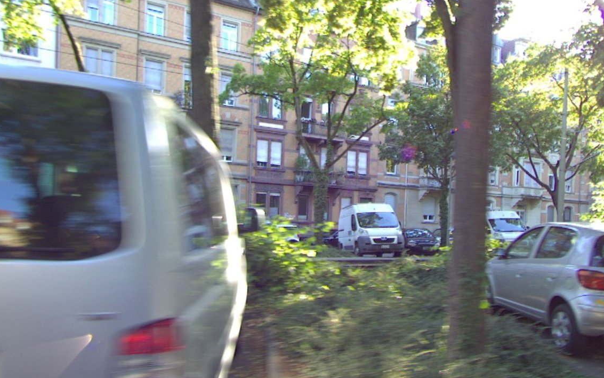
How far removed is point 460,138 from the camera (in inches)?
154

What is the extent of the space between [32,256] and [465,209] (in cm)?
306

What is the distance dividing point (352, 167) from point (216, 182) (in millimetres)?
38906

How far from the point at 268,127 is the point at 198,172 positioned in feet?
116

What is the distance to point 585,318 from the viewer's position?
589cm

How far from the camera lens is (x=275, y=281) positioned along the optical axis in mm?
7667

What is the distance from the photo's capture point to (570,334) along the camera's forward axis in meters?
5.92

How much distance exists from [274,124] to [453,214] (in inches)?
1370

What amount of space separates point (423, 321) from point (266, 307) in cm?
213

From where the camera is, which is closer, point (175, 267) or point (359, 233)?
point (175, 267)

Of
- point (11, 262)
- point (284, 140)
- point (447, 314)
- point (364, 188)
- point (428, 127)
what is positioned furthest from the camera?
point (364, 188)

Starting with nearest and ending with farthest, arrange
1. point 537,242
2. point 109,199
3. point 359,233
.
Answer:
1. point 109,199
2. point 537,242
3. point 359,233

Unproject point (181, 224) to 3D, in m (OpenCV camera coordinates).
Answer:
(-0.49, 0.14, 2.09)

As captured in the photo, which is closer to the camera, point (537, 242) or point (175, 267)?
point (175, 267)

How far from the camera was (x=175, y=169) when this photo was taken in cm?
192

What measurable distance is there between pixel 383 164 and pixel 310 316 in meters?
38.8

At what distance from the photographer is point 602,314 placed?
19.1 feet

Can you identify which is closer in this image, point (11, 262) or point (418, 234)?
point (11, 262)

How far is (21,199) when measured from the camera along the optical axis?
1.61 metres

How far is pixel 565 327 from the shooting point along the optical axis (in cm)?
610

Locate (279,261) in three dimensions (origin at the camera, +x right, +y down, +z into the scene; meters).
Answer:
(-0.34, 1.04, 7.78)

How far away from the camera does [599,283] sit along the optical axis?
5903 millimetres

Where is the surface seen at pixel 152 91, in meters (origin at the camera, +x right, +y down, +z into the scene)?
(-0.57, -0.35, 1.98)
